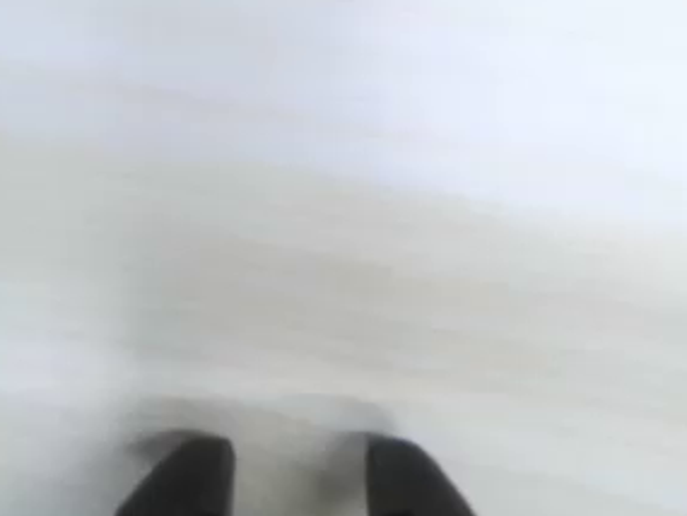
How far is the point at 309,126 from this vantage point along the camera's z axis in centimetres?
12.9

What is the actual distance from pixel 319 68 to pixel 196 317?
4.3cm

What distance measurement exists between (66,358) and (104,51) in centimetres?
4.7

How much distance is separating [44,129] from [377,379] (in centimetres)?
6.5

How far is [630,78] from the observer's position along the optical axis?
138 millimetres

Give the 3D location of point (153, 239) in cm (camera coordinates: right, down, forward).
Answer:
(-2.9, -0.3, 12.5)

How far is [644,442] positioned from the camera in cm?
14.4

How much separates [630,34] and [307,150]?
53 mm

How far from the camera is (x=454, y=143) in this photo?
13.3 cm

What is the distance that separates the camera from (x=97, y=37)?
0.122 meters

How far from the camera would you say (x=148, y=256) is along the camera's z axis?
0.411 feet

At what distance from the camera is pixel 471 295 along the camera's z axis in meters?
0.136

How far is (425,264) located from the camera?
0.440 feet

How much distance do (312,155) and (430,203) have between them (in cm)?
2.0

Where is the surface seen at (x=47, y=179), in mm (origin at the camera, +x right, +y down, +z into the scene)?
(-45, -12, 121)

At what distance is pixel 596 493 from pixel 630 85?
0.211 feet

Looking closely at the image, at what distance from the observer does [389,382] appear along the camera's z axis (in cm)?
13.5

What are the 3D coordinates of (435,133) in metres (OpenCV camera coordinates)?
(0.014, -0.019, 0.133)
